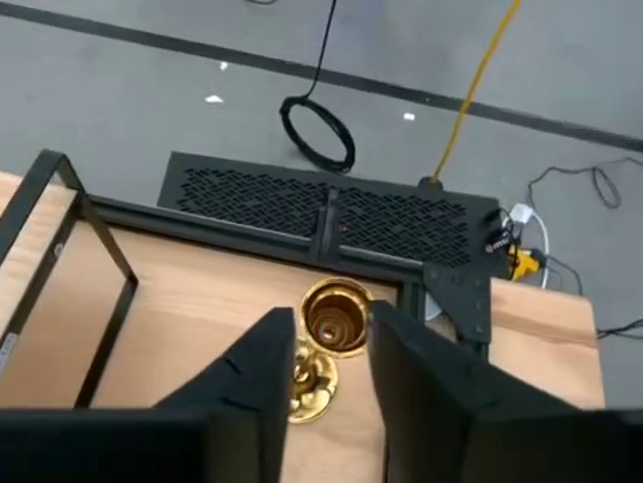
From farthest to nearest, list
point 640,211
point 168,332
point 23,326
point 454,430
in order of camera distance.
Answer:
point 640,211, point 168,332, point 23,326, point 454,430

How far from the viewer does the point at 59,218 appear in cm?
22.2

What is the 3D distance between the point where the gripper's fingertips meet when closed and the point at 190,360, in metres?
0.270

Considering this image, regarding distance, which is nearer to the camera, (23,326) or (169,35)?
(23,326)

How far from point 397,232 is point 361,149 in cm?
83.6

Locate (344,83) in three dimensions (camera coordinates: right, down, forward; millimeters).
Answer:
(84, -600, 1672)

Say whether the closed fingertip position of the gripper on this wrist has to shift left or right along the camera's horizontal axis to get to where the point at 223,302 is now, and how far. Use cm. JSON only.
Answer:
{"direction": "left", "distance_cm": 8.8}

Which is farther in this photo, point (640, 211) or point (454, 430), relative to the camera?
point (640, 211)

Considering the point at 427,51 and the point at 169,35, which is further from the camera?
the point at 427,51

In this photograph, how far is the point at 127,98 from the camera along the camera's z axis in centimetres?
148.9

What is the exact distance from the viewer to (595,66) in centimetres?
194.1

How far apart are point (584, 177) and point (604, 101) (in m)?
0.439

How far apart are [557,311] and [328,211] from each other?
0.235 metres

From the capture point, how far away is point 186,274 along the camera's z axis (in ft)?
1.231

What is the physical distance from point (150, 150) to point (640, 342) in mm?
1654

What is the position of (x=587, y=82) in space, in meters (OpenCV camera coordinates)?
(1.098, -0.660, 1.885)

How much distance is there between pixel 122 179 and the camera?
1346 millimetres

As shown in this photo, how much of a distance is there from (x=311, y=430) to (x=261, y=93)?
144.6 centimetres

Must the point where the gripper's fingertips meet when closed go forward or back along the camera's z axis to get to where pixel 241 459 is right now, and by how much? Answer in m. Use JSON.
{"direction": "back", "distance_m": 0.064}

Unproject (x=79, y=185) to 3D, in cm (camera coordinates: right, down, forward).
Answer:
(-13.4, -3.1, 23.0)

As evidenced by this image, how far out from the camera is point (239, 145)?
147.1 cm

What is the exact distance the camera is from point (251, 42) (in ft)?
5.572

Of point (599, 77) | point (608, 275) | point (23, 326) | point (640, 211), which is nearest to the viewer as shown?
point (23, 326)

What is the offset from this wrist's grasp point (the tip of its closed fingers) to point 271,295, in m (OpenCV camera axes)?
(-0.047, 0.028, 0.270)

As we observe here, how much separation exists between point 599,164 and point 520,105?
0.362 m

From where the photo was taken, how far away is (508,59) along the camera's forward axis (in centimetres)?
187.6

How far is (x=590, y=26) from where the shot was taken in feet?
6.757
